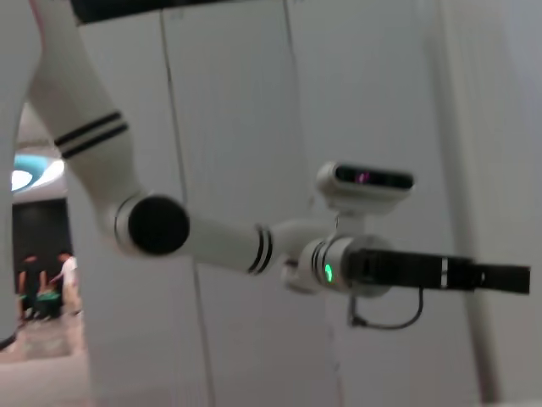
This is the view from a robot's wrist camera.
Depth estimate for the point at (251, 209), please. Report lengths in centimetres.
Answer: 159.7cm.
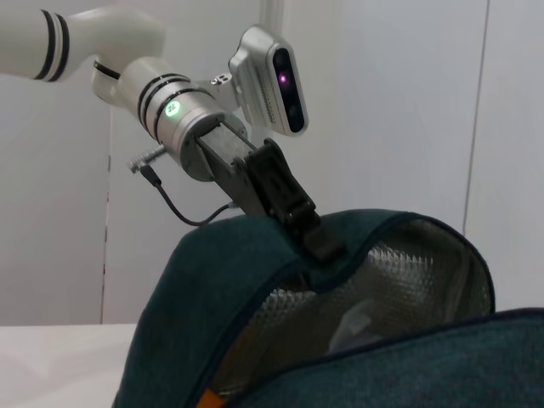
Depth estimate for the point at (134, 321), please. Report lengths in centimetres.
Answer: 155.3cm.
